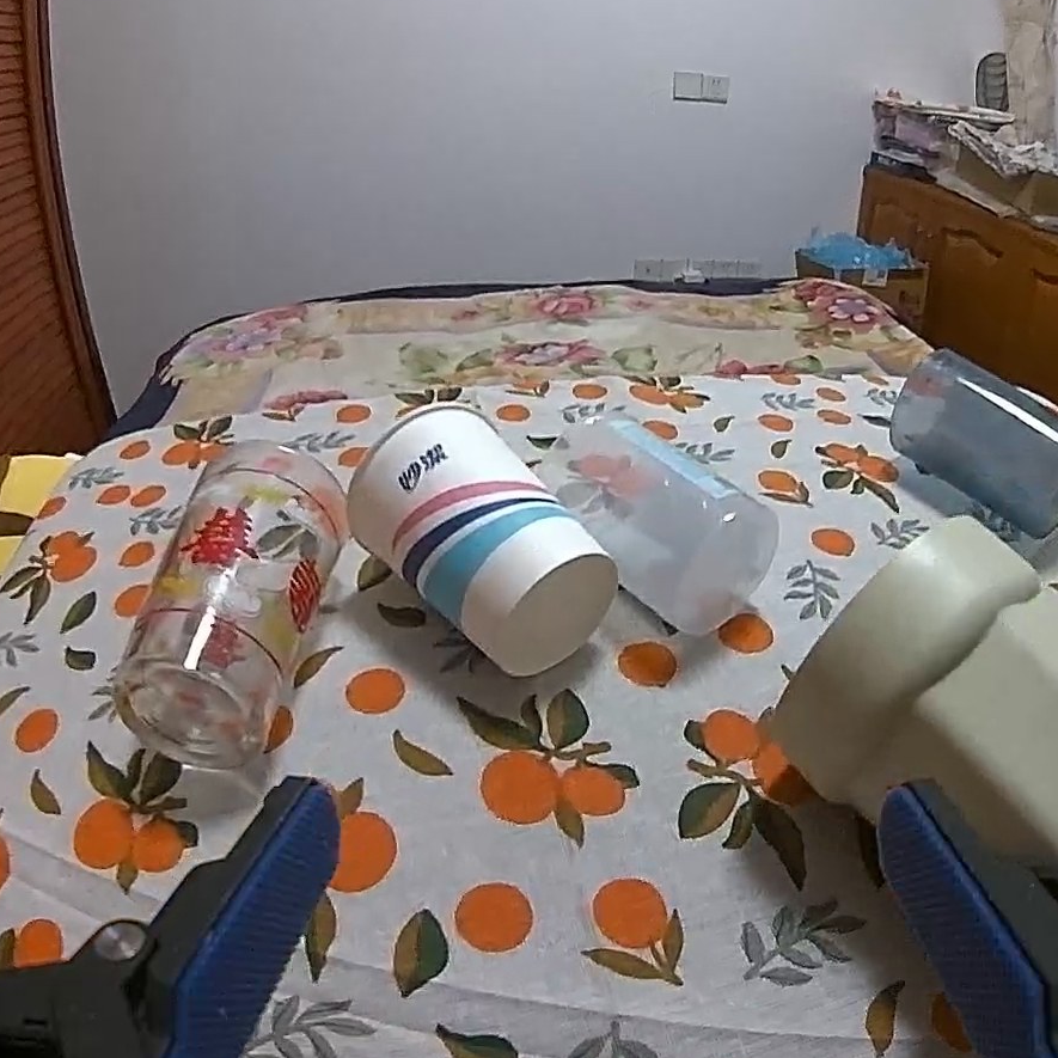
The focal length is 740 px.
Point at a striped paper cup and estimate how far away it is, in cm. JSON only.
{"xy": [441, 500], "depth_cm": 23.6}
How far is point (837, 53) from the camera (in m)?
1.784
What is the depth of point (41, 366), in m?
0.830
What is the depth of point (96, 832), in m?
0.183
